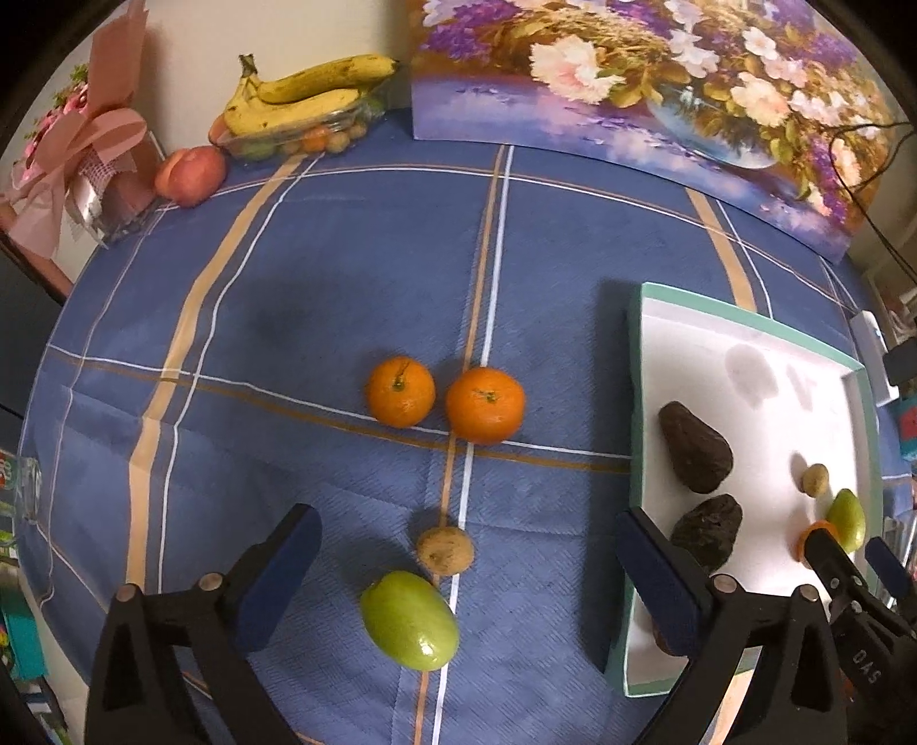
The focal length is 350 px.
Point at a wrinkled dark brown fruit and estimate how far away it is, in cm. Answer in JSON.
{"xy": [698, 451], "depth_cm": 15.1}
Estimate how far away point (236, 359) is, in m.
0.200
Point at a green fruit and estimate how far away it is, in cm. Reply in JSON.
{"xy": [408, 619], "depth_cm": 12.4}
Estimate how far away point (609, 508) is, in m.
0.170
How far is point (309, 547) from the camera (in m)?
0.092
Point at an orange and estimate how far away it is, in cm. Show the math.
Pixel: (485, 404)
Endpoints: (446, 406), (524, 406)
Apparent size = 524 - 446 = 78 px
Physical size ≈ 3.7 cm
Depth = focal length × physical size / apparent size = 350 × 3.7 / 78 = 16.6 cm
